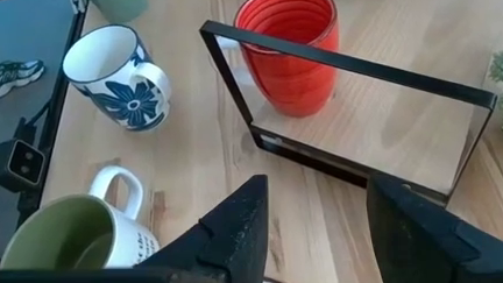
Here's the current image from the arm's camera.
Q: Suppose the camera faces due south. Is the cream mug at (x=79, y=234) on the east or west side of the orange mug at (x=289, y=13)?
A: east
Q: To slide the orange mug at (x=289, y=13) horizontally in the image until it touches the blue-grey mug at (x=110, y=68), which way does the orange mug at (x=289, y=13) move, right or left?
A: left
Q: With the camera turning rightward, would whatever is at the centre of the current view leave the shot later or earlier than the blue-grey mug at (x=110, y=68)?
A: later
Q: Zoomed in at the bottom of this image and scrolling up, which of the orange mug at (x=289, y=13) or the cream mug at (x=79, y=234) comes into view first?
A: the cream mug
